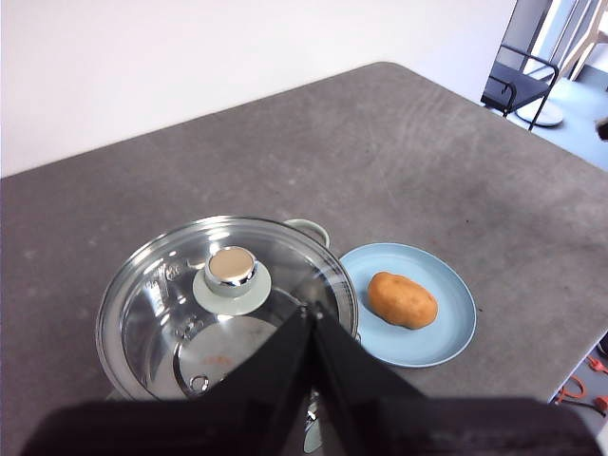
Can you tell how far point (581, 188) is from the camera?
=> Estimated at 0.839 metres.
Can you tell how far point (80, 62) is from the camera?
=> Estimated at 0.705 metres.
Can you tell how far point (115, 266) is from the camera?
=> Estimated at 0.609 metres.
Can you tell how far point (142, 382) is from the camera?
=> Estimated at 0.371 metres.
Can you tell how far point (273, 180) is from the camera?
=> Estimated at 0.782 metres.
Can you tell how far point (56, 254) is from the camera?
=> Estimated at 0.618 metres.
